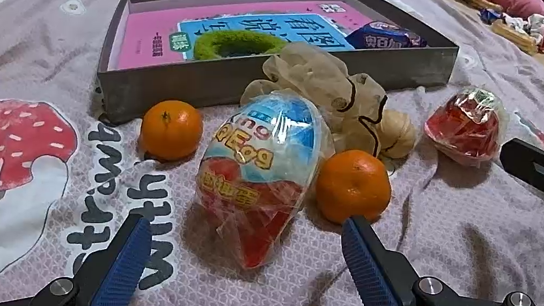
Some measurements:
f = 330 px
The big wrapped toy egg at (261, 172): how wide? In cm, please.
It's about 4.6 centimeters across.

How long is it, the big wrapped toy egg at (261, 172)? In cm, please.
That's around 7.1 centimeters.

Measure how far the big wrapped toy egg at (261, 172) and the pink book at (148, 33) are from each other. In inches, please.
The distance is about 9.9 inches.

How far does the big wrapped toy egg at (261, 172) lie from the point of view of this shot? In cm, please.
It's about 12.8 centimeters away.

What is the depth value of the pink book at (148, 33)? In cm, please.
Estimated at 32.1 centimeters.

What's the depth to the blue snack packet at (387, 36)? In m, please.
I'd estimate 0.263 meters.

